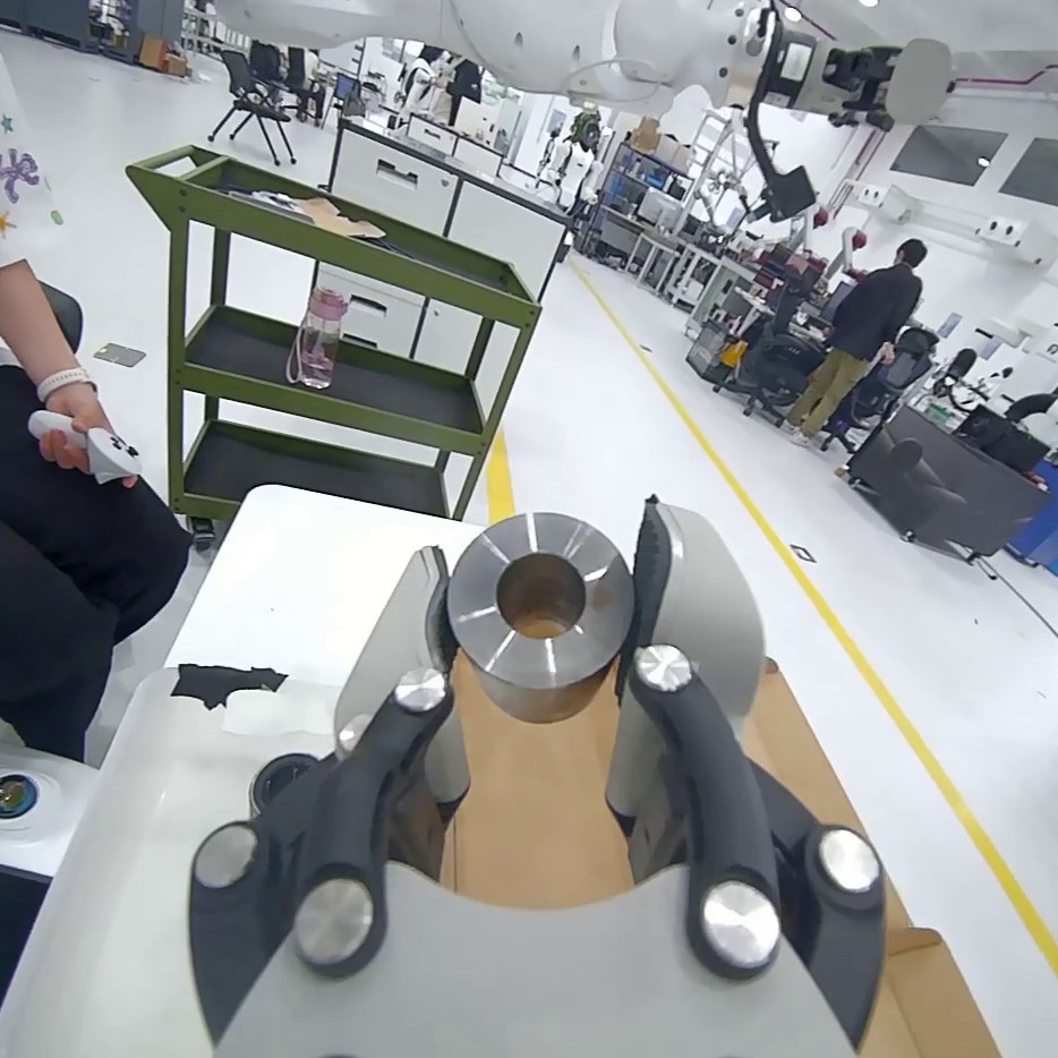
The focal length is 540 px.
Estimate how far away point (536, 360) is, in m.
3.05
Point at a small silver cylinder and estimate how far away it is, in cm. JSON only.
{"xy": [542, 595], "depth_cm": 12.2}
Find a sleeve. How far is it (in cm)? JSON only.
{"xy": [23, 221], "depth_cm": 60.2}
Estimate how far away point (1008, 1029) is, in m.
1.03
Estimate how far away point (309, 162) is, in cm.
388.9
